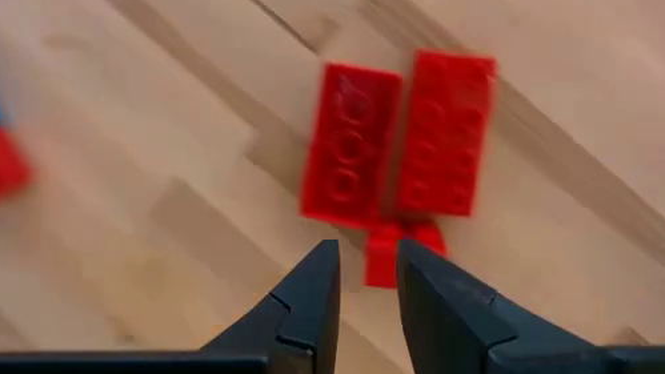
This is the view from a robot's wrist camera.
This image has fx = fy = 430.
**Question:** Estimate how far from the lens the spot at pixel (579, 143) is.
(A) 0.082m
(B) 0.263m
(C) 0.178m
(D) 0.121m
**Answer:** C

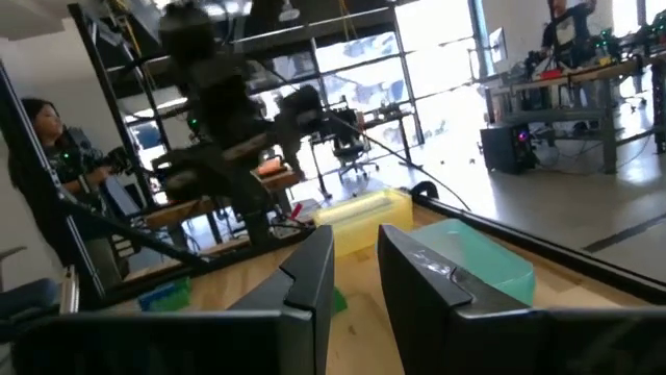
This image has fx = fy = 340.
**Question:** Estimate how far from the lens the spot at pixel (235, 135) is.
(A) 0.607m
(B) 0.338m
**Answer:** B

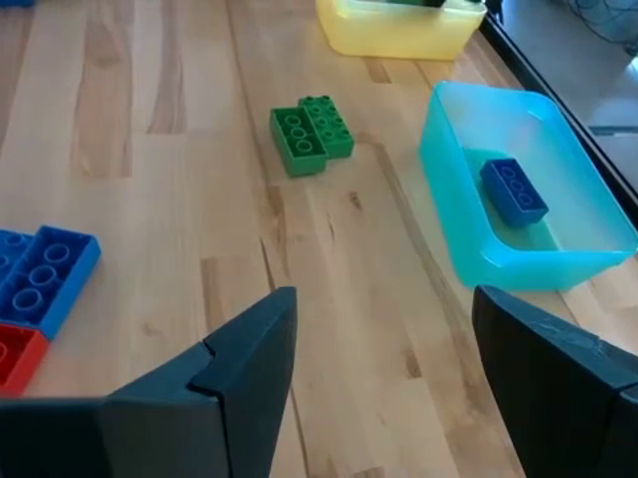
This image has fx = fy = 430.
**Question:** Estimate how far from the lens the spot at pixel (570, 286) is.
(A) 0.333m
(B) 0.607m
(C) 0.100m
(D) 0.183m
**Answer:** A

